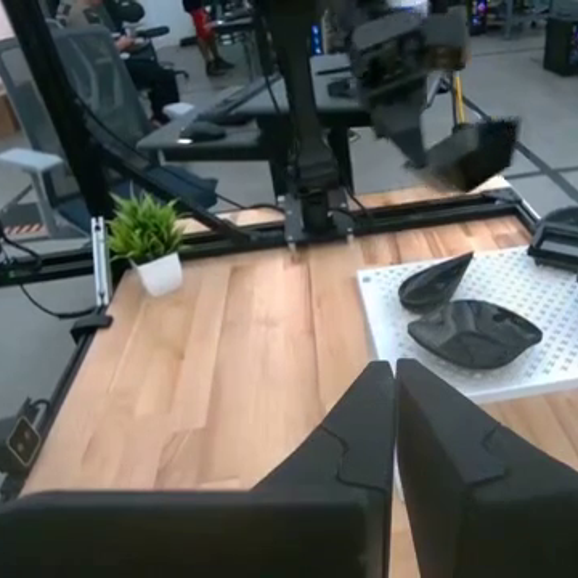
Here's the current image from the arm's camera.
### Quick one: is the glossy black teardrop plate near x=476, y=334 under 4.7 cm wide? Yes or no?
No

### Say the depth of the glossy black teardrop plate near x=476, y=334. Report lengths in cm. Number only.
44.3

